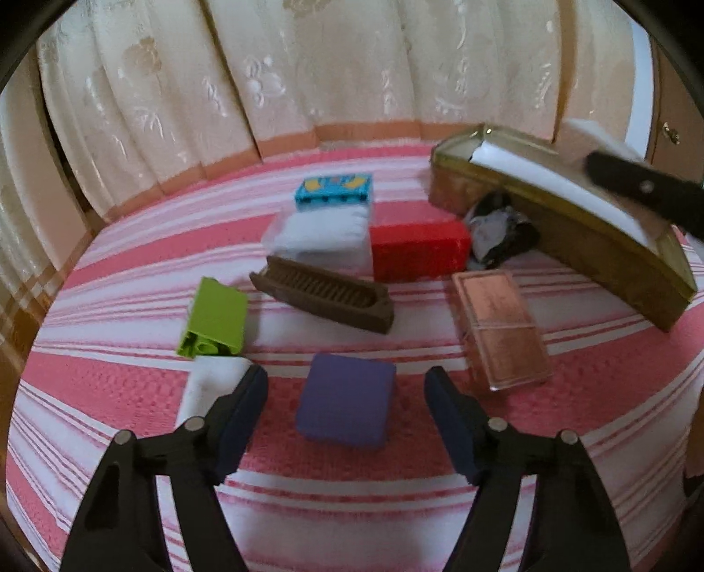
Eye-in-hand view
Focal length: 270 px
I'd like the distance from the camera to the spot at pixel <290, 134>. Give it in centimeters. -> About 32.7 cm
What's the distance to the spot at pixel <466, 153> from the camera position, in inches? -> About 10.7 in
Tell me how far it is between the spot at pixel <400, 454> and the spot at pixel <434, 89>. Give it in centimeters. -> About 42.8 cm
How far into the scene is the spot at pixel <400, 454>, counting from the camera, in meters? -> About 0.106 m
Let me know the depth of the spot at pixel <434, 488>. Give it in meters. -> About 0.093 m
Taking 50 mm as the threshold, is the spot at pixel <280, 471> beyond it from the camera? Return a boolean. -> True
